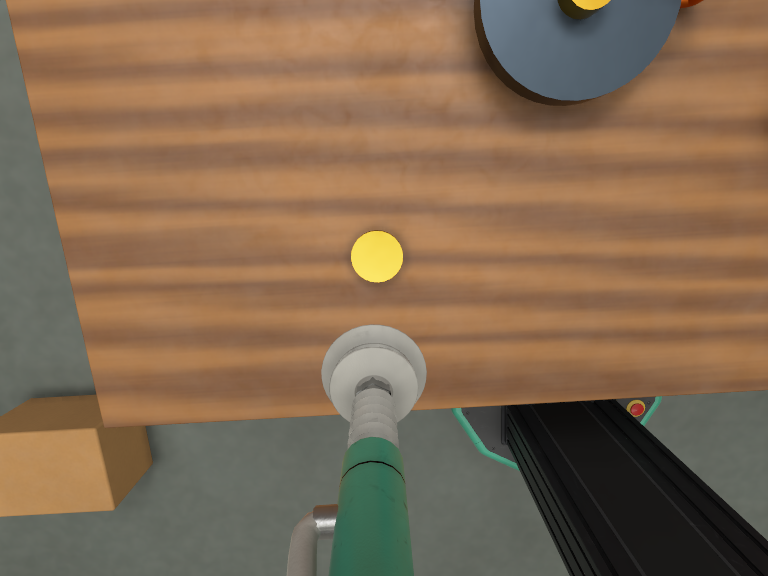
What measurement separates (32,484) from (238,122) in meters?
1.328

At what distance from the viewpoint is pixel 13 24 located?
0.427 metres

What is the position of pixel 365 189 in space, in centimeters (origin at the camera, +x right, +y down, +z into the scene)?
(-2.0, -10.4, 46.4)

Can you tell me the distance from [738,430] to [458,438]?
90.9 centimetres

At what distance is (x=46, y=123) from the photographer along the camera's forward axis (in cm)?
44.8

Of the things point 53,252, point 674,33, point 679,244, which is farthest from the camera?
point 53,252

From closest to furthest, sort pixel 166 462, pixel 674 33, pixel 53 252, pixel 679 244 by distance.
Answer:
1. pixel 674 33
2. pixel 679 244
3. pixel 53 252
4. pixel 166 462

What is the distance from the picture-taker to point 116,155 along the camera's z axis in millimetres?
455

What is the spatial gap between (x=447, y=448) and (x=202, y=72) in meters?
1.301

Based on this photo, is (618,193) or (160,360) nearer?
(618,193)

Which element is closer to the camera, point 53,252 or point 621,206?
point 621,206

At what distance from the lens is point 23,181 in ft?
4.058

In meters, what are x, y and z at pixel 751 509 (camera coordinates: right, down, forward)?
(1.251, 0.754, 1.488)

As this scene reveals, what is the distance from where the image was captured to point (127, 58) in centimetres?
43.4

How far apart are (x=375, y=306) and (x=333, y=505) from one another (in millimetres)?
386

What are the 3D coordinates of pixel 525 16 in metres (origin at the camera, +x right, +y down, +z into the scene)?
(0.127, -0.243, 0.391)

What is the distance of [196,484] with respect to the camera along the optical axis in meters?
1.462

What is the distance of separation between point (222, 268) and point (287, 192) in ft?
0.366

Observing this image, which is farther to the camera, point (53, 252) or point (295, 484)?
point (295, 484)

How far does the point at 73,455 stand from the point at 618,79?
1470 millimetres

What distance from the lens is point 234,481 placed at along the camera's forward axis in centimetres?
145.9

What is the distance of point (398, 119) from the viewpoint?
44.8cm

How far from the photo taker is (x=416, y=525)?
150.0 cm
